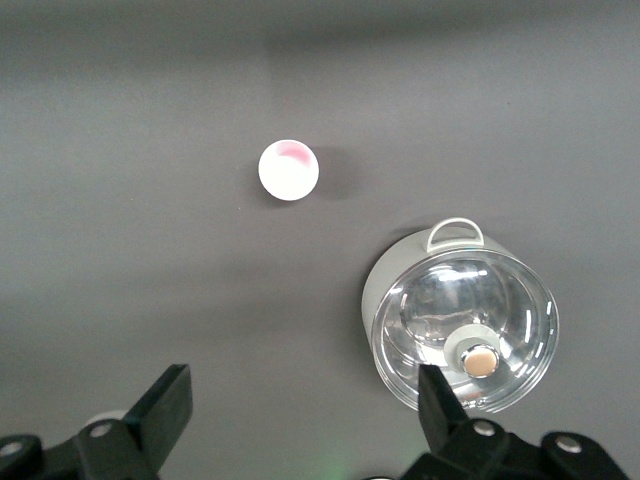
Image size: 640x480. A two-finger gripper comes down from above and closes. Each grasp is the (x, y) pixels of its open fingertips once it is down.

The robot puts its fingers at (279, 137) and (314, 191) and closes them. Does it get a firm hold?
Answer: Yes

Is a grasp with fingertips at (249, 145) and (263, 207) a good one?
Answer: No

